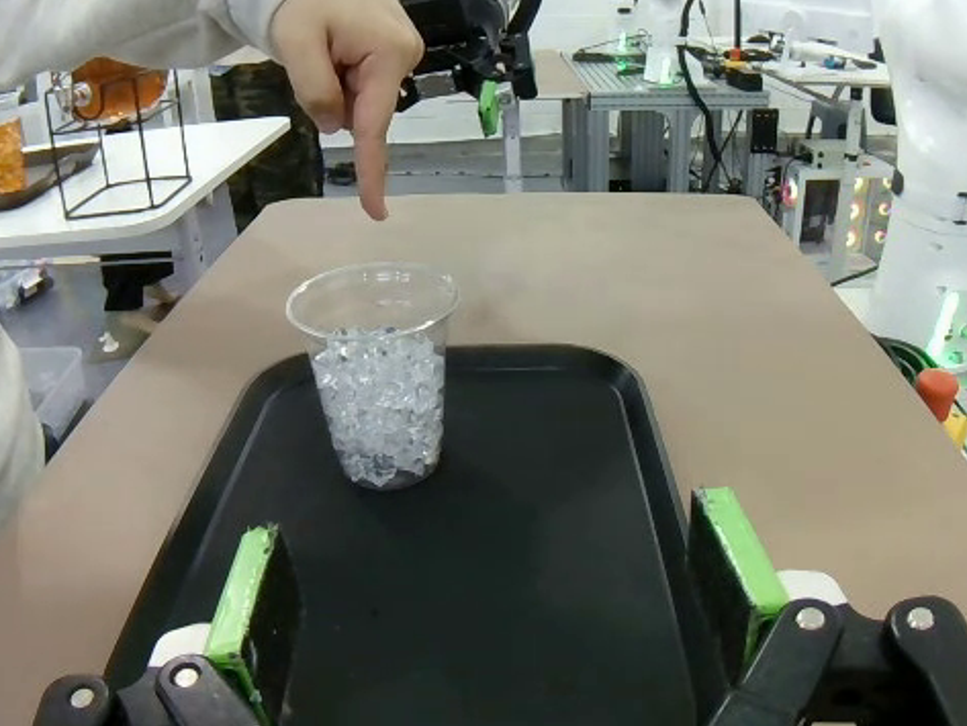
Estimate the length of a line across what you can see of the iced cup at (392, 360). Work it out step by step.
Real span ≈ 12.4 cm
Edge pixels: (360, 267), (431, 472)
Span in pixels = √((431 - 360)² + (472 - 267)²) = 217 px
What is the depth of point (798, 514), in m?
0.38
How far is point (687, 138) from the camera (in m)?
2.46
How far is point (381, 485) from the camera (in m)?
0.41
